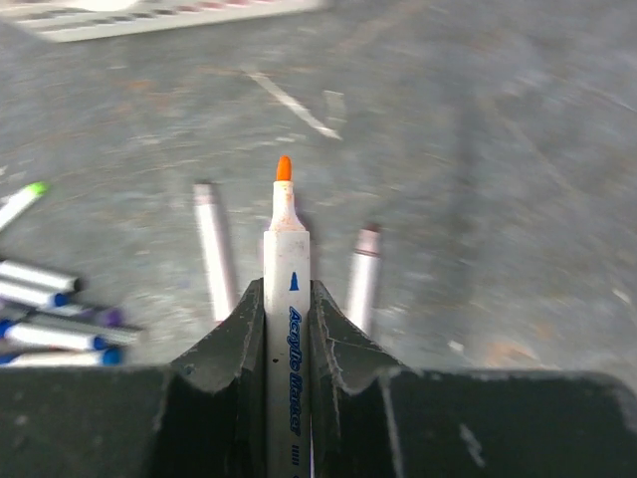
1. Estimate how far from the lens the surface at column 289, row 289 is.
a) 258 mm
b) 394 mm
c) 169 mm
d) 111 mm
d) 111 mm
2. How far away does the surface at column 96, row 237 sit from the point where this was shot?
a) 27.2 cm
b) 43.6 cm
a) 27.2 cm
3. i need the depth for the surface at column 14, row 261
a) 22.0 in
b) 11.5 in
b) 11.5 in
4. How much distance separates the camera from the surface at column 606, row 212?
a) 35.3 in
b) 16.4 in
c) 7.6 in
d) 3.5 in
c) 7.6 in
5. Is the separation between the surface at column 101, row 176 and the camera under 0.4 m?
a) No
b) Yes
b) Yes
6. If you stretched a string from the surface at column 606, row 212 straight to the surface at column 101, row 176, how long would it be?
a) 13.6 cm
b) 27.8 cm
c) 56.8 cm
b) 27.8 cm
